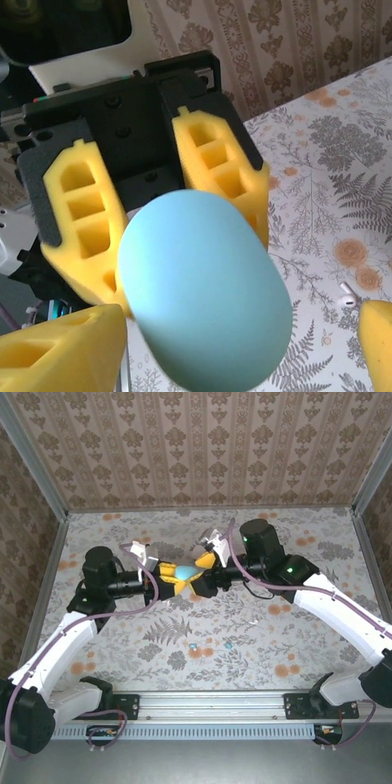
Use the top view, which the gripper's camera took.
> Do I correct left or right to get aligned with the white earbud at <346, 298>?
Right.
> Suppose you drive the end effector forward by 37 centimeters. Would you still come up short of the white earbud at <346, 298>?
Nope.
